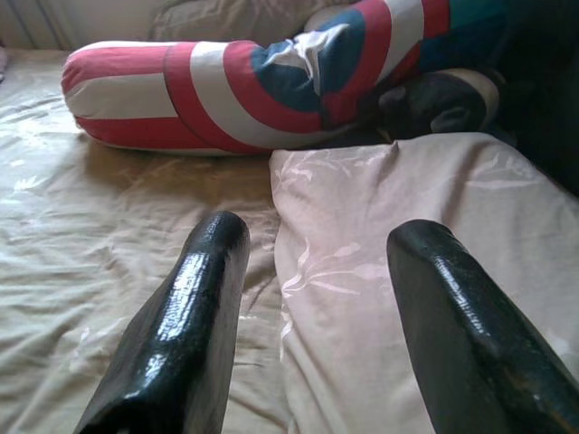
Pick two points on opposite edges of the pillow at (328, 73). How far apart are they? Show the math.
Real span ≈ 80.4 cm
Edges: (75, 115), (494, 47)
Span in pixels = √((494 - 75)² + (115 - 47)²) = 424 px
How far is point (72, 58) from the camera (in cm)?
67.5
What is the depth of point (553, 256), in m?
0.36
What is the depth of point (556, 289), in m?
0.32
